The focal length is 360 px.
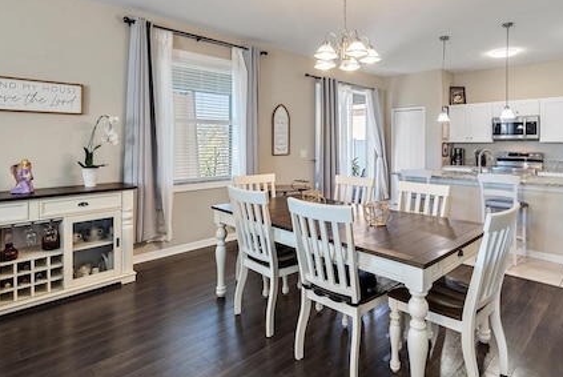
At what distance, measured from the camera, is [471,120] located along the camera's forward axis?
598 cm

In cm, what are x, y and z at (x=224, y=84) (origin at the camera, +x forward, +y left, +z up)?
(461, 70, 135)

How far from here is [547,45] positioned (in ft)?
14.2

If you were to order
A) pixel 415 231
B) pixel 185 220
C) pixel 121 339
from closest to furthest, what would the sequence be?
pixel 415 231 < pixel 121 339 < pixel 185 220

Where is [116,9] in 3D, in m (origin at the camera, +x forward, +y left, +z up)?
(3.76, 1.65, 1.84)

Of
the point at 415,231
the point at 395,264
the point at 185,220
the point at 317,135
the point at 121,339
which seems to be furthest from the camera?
the point at 317,135

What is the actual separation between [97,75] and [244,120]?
1.62 m

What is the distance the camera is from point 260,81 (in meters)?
4.88

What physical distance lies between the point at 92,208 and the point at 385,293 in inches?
104

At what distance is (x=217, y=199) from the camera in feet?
15.5

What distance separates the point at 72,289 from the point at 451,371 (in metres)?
3.02

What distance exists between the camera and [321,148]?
556 centimetres

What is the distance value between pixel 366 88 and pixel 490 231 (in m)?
5.35

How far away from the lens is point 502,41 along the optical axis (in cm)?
426

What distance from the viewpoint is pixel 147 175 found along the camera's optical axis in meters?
3.96

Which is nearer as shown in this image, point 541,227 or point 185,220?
point 541,227

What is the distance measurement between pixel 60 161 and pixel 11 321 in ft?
4.46

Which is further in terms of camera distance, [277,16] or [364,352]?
[277,16]

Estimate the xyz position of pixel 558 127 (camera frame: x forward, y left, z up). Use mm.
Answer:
(4956, -4390, 957)

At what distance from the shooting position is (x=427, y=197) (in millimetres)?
2641

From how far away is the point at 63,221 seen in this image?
3.30 meters

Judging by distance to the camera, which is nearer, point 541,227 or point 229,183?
point 541,227

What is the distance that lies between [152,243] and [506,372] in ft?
11.7
